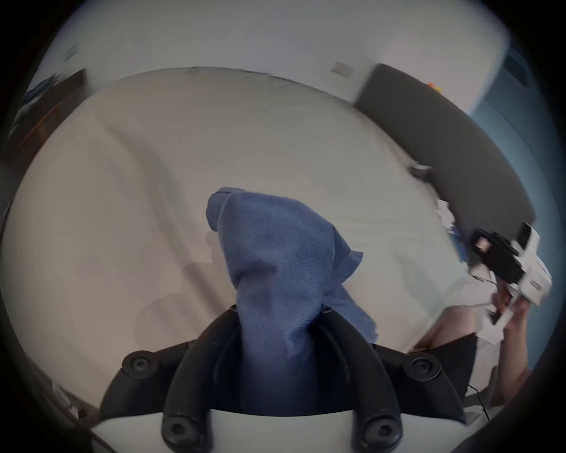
Work out how far point [197, 128] is from the camera's viewpoint. [mm]

317

What is the depth value of point [353, 205]? [mm]

335

Work out how far point [414, 167] is from the camera's viewpoint. [mm]

631

